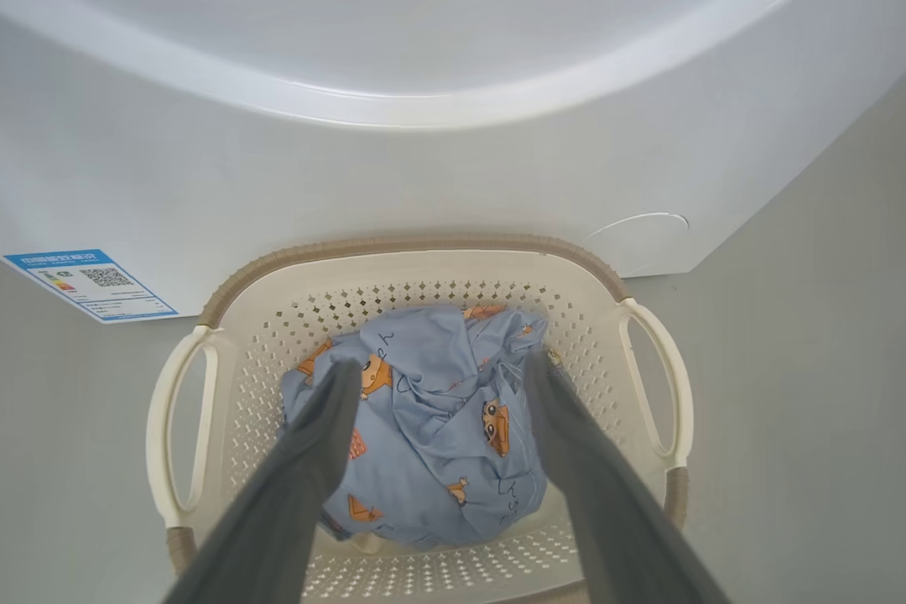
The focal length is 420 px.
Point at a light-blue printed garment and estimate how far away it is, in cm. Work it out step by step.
Position in the image: (444, 481)
Opposite edges: (413, 308), (414, 545)
Size in the image = √((414 - 413)² + (545 - 308)²) = 237 px
Actual size ≈ 16.3 cm
Distance = focal length × actual size / size in the image = 420 × 16.3 / 237 = 28.9 cm
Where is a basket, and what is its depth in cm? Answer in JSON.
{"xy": [306, 294], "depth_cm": 30.2}
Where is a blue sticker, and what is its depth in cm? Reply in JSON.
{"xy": [79, 273], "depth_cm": 28.5}
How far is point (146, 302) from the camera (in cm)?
33.4
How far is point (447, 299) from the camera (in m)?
0.34
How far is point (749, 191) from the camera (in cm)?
31.4
